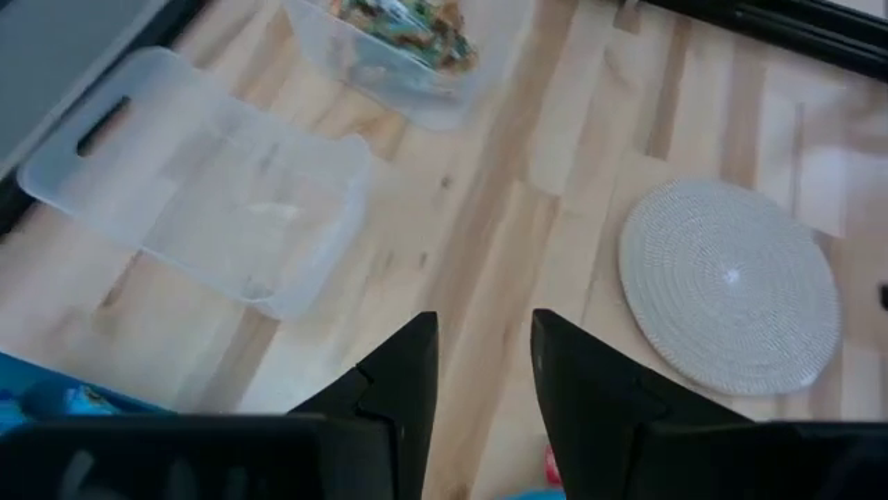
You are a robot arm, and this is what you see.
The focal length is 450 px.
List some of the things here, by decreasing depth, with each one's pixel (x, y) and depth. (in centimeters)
1. clear plastic container: [432, 99]; 43.7 cm
2. clear plastic tray: [158, 159]; 38.2 cm
3. round white woven placemat: [736, 293]; 38.2 cm
4. blue plastic wrapper: [82, 400]; 28.7 cm

